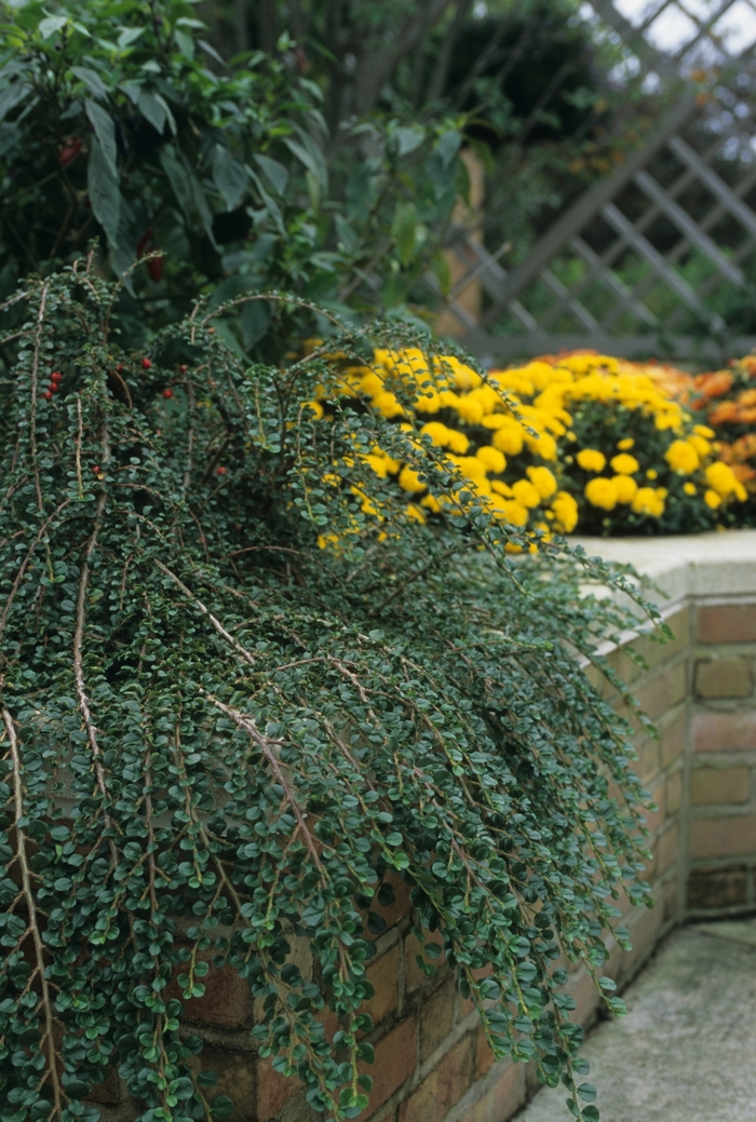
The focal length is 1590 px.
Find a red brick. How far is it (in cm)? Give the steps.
Position in the image: (383, 985)
Edges: (377, 1024), (395, 944)
Apparent span = √((395 - 377)² + (1024 - 944)²) = 82 px
True span ≈ 6.7 cm
Distance from the camera = focal length × true span / apparent span = 1590 × 6.7 / 82 = 129.9 cm
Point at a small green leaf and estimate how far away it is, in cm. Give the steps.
Position in the image: (104, 192)
Edges: (93, 137), (113, 246)
Apparent span = √((113 - 93)² + (246 - 137)²) = 111 px
True span ≈ 11.5 cm
Distance from the camera = focal length × true span / apparent span = 1590 × 11.5 / 111 = 164.7 cm
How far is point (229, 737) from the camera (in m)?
1.212
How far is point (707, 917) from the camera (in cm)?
202.2
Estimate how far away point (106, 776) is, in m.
1.201
